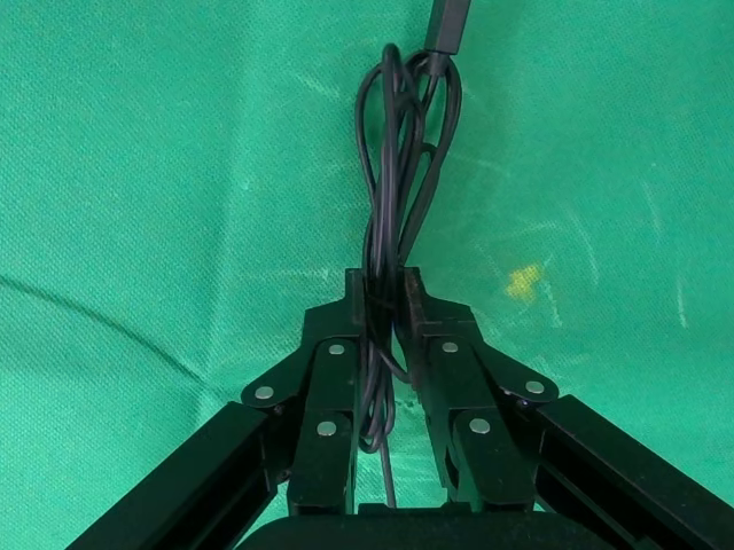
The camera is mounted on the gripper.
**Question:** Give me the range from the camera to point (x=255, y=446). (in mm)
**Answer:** 89mm.

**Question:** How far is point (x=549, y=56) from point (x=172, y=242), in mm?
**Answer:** 136mm.

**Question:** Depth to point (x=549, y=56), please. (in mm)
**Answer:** 166mm.

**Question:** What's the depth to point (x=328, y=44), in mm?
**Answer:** 151mm.

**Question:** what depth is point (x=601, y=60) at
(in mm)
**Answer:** 170mm.

